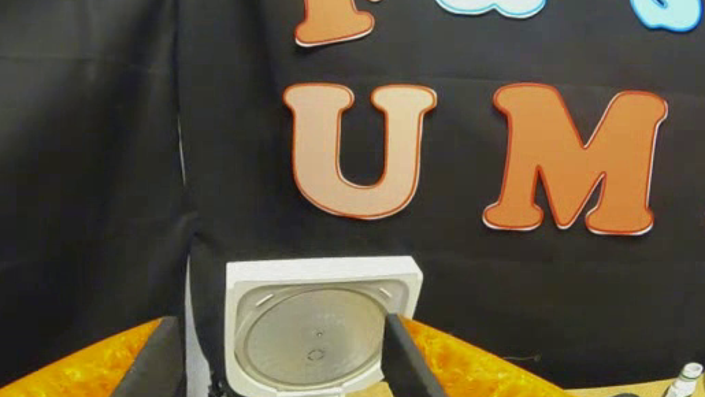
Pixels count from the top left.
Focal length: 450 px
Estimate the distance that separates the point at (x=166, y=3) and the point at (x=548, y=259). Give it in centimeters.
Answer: 115.8 centimeters
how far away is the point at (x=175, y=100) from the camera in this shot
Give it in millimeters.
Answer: 1055 millimeters
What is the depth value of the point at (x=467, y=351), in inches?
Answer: 5.0 inches
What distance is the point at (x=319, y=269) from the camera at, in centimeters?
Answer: 48.8 centimeters
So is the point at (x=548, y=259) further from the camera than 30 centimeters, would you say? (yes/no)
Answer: Yes
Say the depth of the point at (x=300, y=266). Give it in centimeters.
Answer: 48.8 centimeters
